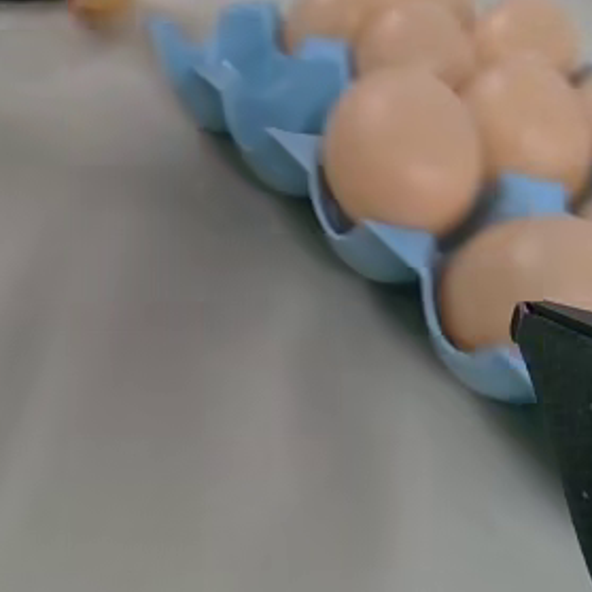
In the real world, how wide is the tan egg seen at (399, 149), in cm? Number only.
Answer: 4.1
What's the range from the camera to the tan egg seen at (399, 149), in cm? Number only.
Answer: 21.5
